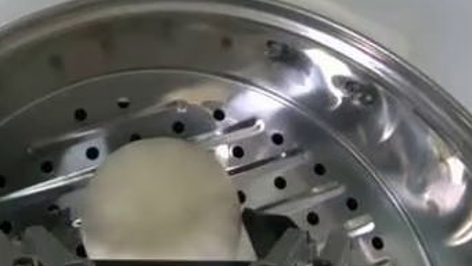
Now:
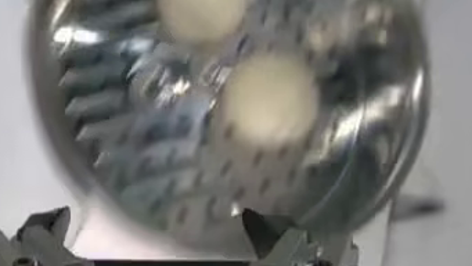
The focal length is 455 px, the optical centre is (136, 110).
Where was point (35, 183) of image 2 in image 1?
out of view
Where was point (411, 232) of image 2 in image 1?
out of view
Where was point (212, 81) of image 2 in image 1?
out of view
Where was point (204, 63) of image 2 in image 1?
out of view
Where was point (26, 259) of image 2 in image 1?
on the gripper
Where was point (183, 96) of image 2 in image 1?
out of view
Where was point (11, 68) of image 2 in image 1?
out of view
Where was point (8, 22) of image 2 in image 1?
out of view
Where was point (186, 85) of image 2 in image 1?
out of view
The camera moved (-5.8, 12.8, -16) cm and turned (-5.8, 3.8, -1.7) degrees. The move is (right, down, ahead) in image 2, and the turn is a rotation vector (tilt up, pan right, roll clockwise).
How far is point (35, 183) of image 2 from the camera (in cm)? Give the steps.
Match in image 1: out of view, so can't triangulate
Depth ≈ 48.2 cm
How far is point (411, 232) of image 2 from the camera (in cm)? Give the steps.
Match in image 1: out of view, so can't triangulate
Depth ≈ 52.2 cm
